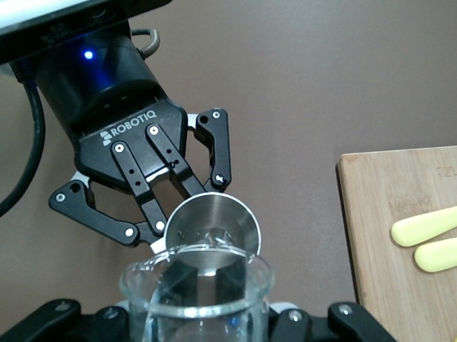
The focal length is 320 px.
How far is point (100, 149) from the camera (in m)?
0.185
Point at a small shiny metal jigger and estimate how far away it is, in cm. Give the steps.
Location: (213, 218)
Edges: (167, 221), (257, 224)
Span in pixels = sqrt((257 - 167)^2 + (224 - 221)^2) = 90 px
Real span ≈ 5.1 cm
Distance from the camera = focal length * real span / span in pixels = 320 * 5.1 / 90 = 18.1 cm
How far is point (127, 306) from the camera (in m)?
0.118
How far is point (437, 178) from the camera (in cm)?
28.9
